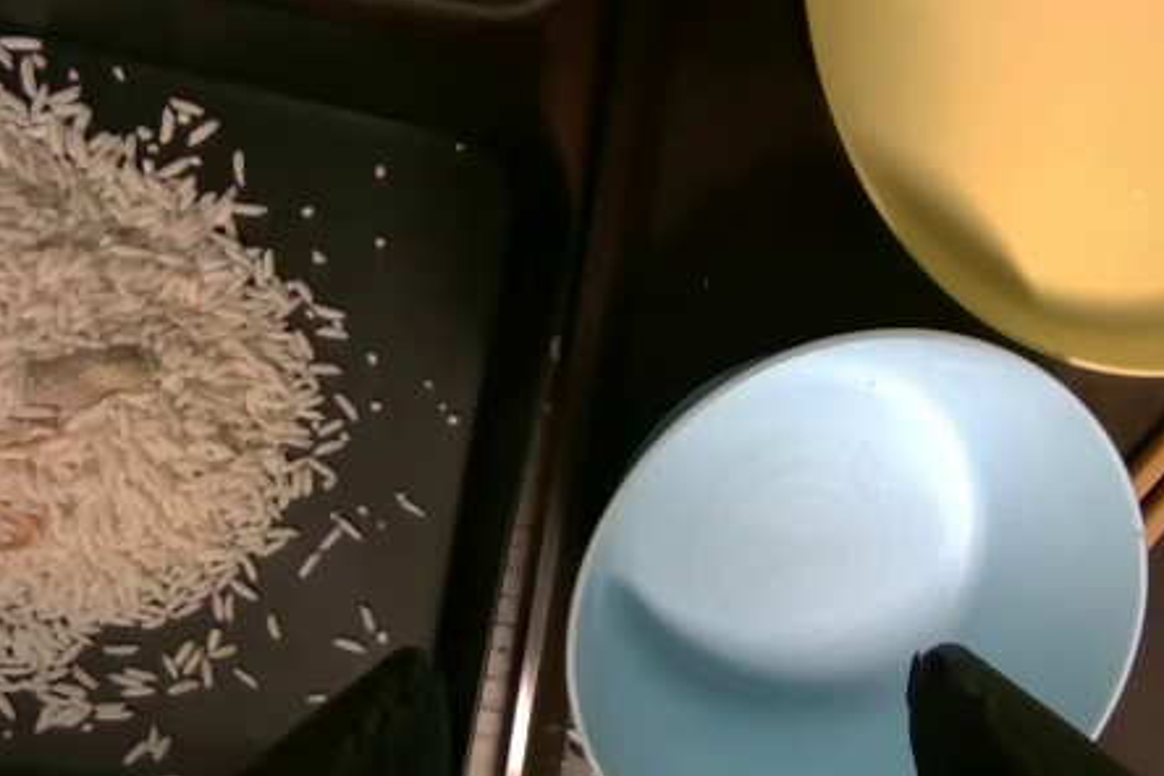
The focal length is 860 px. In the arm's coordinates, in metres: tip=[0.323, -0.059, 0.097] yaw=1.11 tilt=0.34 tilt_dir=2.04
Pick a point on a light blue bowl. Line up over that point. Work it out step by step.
Light blue bowl: pixel (871, 509)
Going straight down, the gripper lands at: (599, 521)
Offset right in the image ≈ 0.072 m
Offset up in the image ≈ -0.016 m
Image right, in the arm's axes = (cos(yaw), sin(yaw)) = (cos(1.11), sin(1.11)) = (0.445, 0.896)
Image up, in the arm's axes = (-sin(yaw), cos(yaw)) = (-0.896, 0.445)
Move = offset right * image right + offset up * image up = 0.072 * (0.445, 0.896) + (-0.016) * (-0.896, 0.445) = (0.046, 0.057) m
Target = tip + move = (0.323, -0.059) + (0.046, 0.057) = (0.369, -0.002) m
Distance to move = sqrt(0.046^2 + 0.057^2) = 0.073 m
Lined up to begin with (within 0.02 m)? 0.073 >= 0.02, so no
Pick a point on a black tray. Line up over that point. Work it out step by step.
Black tray: pixel (308, 82)
Going straight down, the gripper lands at: (599, 521)
Offset right in the image ≈ -0.053 m
Offset up in the image ≈ 0.079 m
Image right, in the arm's axes = (cos(yaw), sin(yaw)) = (cos(1.11), sin(1.11)) = (0.445, 0.896)
Image up, in the arm's axes = (-sin(yaw), cos(yaw)) = (-0.896, 0.445)
Move = offset right * image right + offset up * image up = -0.053 * (0.445, 0.896) + 0.079 * (-0.896, 0.445) = (-0.094, -0.012) m
Target = tip + move = (0.323, -0.059) + (-0.094, -0.012) = (0.229, -0.071) m
Distance to move = sqrt((-0.094)^2 + (-0.012)^2) = 0.095 m
Lined up to begin with (within 0.02 m)? 0.095 >= 0.02, so no
